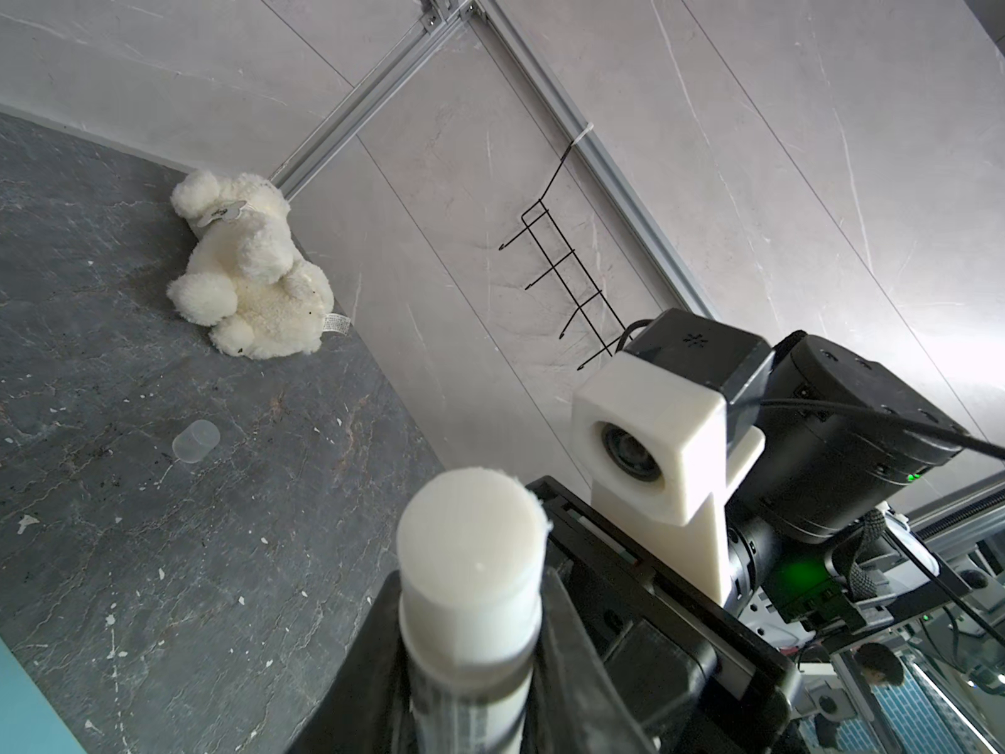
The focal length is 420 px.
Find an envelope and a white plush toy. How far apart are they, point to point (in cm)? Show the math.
Envelope: pixel (5, 718), depth ~ 20.4 cm
White plush toy: pixel (249, 289), depth ~ 43.9 cm
Offset across the image ~ 23.0 cm
Depth offset = 43.9 - 20.4 = 23.5 cm
Straight-line distance = sqrt(offset across the image**2 + depth offset**2) = sqrt(23.0**2 + 23.5**2) = 32.9 cm
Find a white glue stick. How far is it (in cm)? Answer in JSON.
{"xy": [475, 522], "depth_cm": 6.3}
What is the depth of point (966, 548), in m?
0.582
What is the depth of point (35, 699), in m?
0.214
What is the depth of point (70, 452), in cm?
28.6
